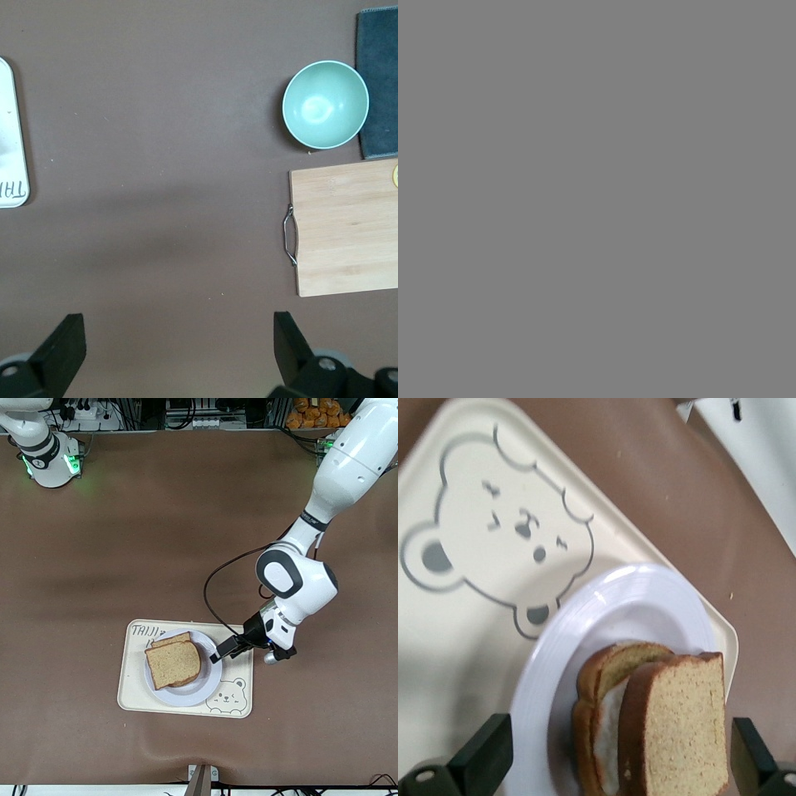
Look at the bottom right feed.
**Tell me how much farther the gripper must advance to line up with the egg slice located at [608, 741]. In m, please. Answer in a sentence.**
The egg slice located at [608, 741] is 0.076 meters ahead.

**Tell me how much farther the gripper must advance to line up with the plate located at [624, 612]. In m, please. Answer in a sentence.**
The plate located at [624, 612] is 0.130 meters ahead.

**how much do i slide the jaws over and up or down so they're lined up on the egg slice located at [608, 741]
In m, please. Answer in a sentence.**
Shift 0.014 meters to the left and 0.039 meters down.

